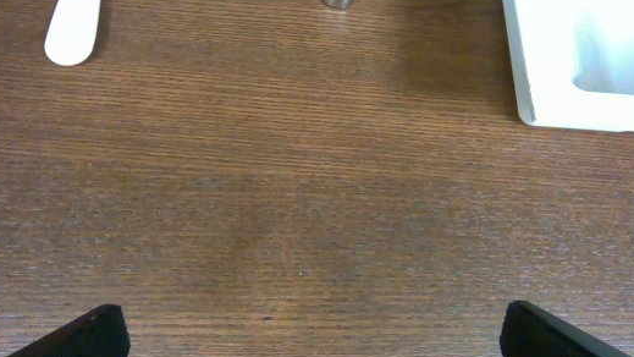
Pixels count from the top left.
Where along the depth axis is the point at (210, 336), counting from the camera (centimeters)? 16.1 centimeters
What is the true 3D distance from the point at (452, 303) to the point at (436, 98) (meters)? 0.101 meters
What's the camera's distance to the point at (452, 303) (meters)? 0.173 meters
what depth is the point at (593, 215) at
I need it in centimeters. 19.1 centimeters
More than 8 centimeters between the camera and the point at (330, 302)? Yes
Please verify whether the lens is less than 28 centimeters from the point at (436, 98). Yes
